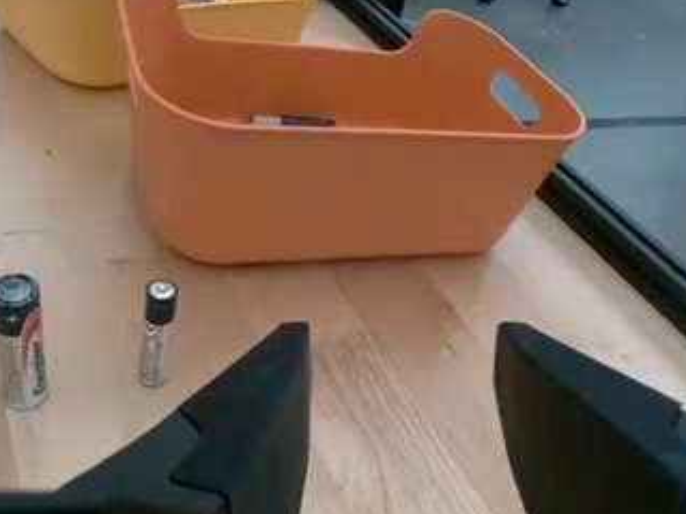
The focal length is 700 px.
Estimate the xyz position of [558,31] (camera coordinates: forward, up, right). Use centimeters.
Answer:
(350.6, 114.7, 109.0)

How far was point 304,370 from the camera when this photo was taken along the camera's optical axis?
0.305ft

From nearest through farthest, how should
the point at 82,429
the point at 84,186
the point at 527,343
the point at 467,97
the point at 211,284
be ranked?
the point at 527,343, the point at 82,429, the point at 211,284, the point at 84,186, the point at 467,97

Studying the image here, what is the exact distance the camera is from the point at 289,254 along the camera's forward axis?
1.002ft

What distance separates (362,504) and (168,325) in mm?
87

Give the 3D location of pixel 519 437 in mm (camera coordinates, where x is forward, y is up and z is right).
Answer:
(96, -24, 24)

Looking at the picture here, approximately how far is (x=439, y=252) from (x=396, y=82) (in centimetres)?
12.4

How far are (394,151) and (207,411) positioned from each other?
0.21 meters

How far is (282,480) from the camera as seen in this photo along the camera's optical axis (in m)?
0.08

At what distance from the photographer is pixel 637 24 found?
12.782 feet

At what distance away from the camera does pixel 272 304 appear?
296 mm

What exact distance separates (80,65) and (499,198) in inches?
9.22

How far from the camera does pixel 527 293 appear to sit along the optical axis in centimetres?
34.3

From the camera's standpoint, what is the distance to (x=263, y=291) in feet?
0.98

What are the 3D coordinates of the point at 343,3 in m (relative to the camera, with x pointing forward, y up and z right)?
(0.578, 0.213, 0.000)

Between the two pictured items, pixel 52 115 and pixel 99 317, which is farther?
pixel 52 115

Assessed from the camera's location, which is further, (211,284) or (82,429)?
(211,284)

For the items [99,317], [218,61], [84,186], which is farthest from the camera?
[218,61]

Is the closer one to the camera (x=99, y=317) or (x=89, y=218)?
(x=99, y=317)

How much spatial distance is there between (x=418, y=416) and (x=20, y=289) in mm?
148

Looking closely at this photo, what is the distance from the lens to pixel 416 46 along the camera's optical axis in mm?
402

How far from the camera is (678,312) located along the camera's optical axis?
0.35 metres
